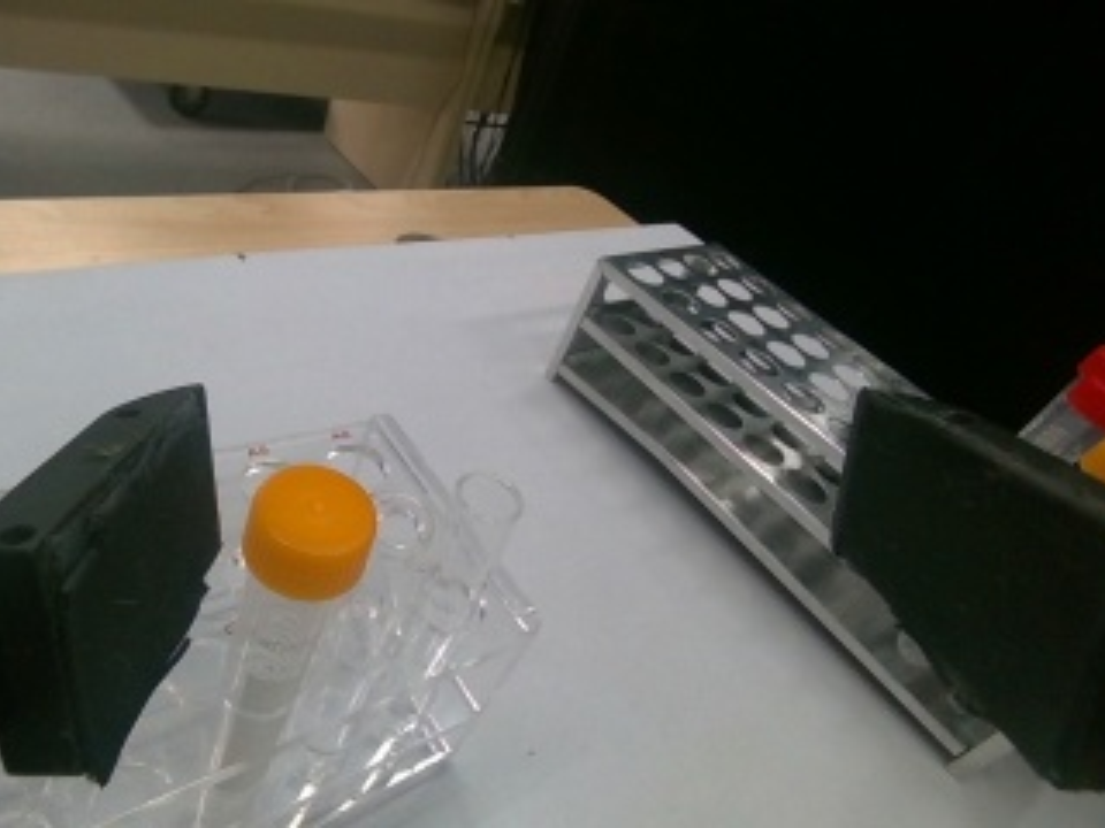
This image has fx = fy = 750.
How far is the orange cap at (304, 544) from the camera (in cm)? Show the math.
Real span ≈ 2.2 cm
Edges: (288, 593), (330, 469)
Span in pixels = √((330 - 288)² + (593 - 469)²) = 131 px
Depth = focal length · real span / span in pixels = 750 · 2.2 / 131 = 12.6 cm
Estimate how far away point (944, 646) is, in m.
0.08
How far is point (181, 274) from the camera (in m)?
0.37
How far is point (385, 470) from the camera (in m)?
0.21
